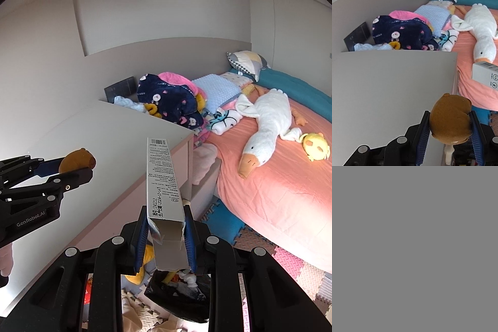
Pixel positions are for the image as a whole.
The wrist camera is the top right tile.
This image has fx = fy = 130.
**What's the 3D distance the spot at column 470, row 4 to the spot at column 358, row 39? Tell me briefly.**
They're about 58.5 inches apart.

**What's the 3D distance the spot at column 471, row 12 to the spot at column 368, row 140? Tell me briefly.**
They're about 43.0 inches apart.

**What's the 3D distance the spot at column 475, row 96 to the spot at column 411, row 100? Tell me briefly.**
They're about 26.9 inches apart.

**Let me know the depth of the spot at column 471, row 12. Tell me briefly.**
About 35.3 inches from the camera.

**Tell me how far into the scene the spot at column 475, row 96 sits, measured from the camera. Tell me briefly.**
The camera is 32.1 inches from the spot at column 475, row 96.

